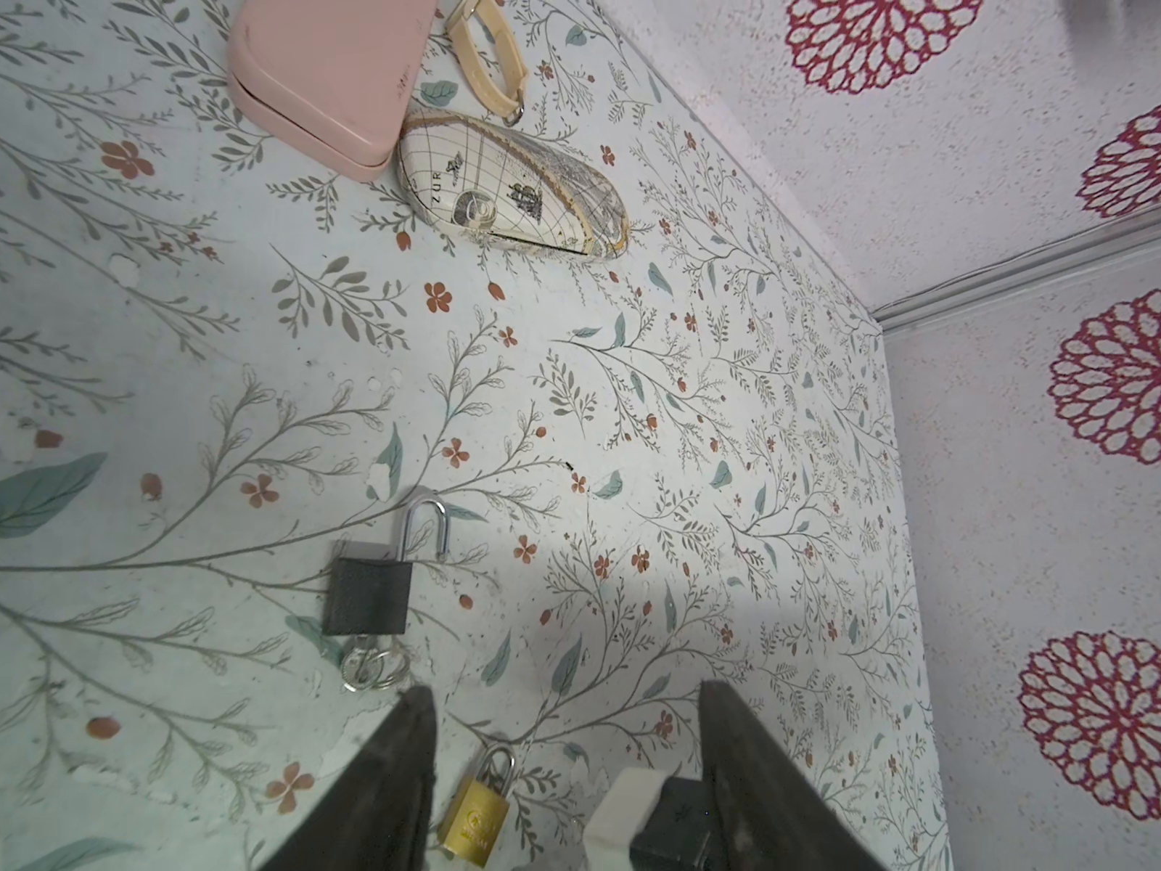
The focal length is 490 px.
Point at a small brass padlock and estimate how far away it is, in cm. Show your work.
Location: (477, 814)
Endpoints: (458, 789), (507, 812)
Apparent size = √((507 − 458)² + (812 − 789)²) = 54 px
True size ≈ 2.5 cm
Distance from the camera = focal length × true size / apparent size = 490 × 2.5 / 54 = 22.7 cm
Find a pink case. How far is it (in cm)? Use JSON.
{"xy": [321, 59], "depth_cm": 21.3}
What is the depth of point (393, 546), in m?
0.222
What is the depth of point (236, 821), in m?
0.169
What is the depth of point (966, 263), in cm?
71.2
